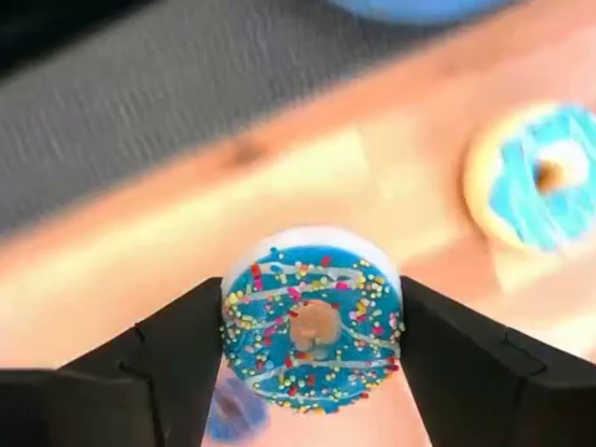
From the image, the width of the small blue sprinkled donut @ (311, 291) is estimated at 41 mm.
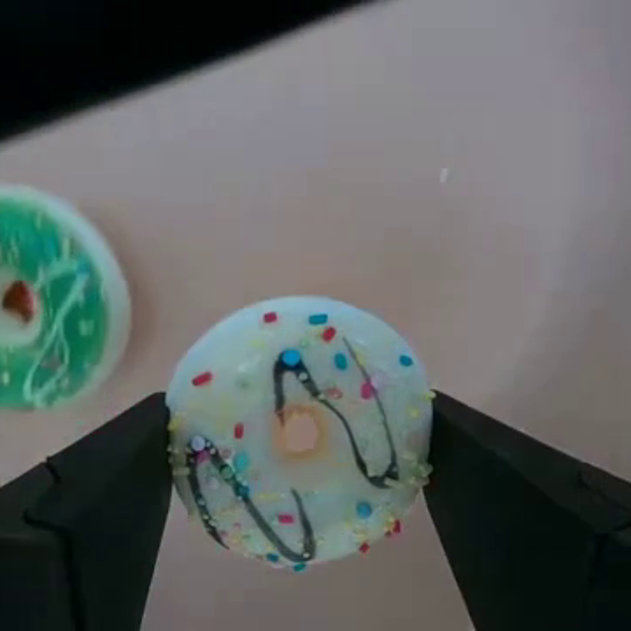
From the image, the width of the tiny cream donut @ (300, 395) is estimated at 44 mm.
